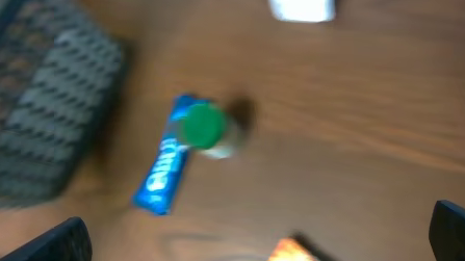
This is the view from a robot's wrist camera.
Query: How far is the green lid at (204, 122) from where the picture was taken? Measure in centimeters.
Result: 48.4 centimetres
Query: My fingers vs the green lid at (204, 122): how far apart, left to right? Measure in centimeters.
Result: 6.9 centimetres left
